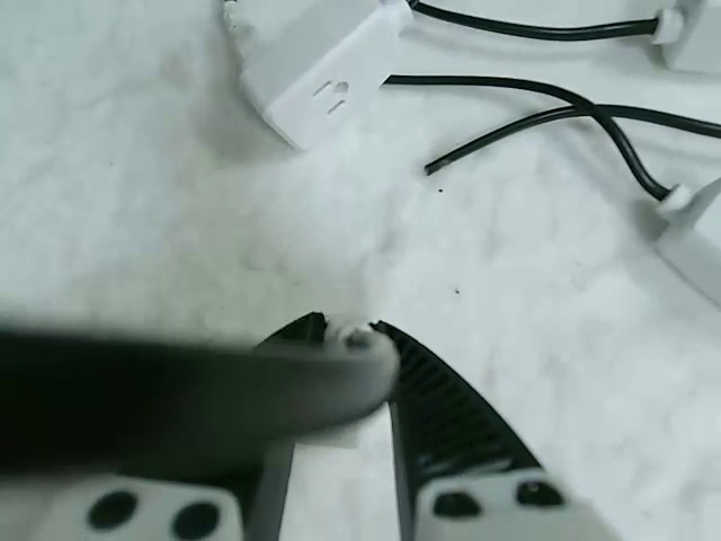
### depth from camera for the surface at column 633, row 262
(Unit: cm)
Roughly 17.0 centimetres

### depth from camera for the surface at column 59, row 152
(Unit: cm)
Roughly 18.2 centimetres

### depth from camera for the white outlet socket at column 321, row 85
(Unit: cm)
Roughly 15.8 centimetres

### depth from camera for the surface at column 493, row 301
(Unit: cm)
Roughly 16.7 centimetres

### depth from camera for the surface at column 35, row 162
(Unit: cm)
Roughly 18.1 centimetres

### depth from camera for the surface at column 470, row 387
(Unit: cm)
Roughly 11.0 centimetres

### Check whether the surface at column 598, row 74 lies at a greater depth than the surface at column 332, row 449. Answer yes or no.
Yes

